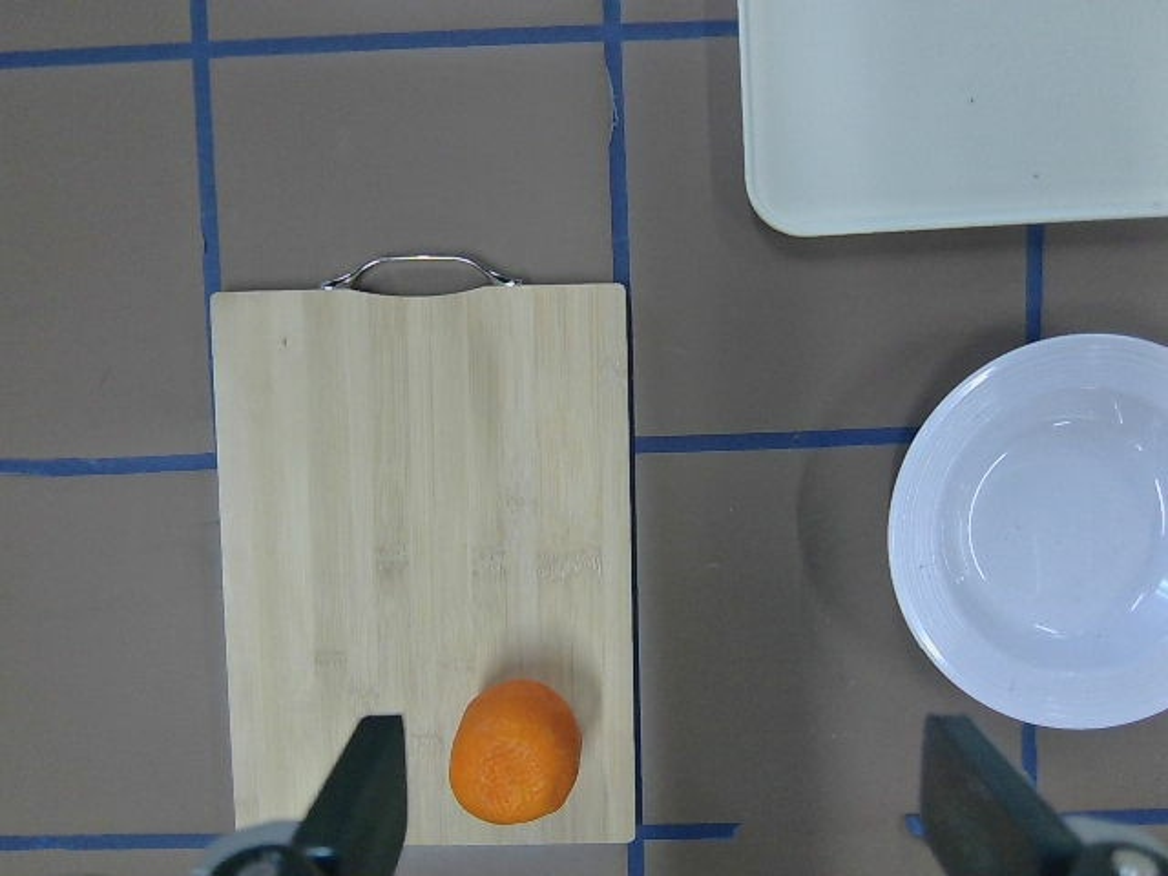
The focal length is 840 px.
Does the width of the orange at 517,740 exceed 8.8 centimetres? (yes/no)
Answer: no
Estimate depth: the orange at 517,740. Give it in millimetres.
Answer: 450 millimetres, roughly.
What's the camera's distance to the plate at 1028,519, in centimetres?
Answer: Roughly 50.3 centimetres from the viewpoint.
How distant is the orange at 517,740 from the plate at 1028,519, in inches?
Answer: Straight line: 12.8 inches.
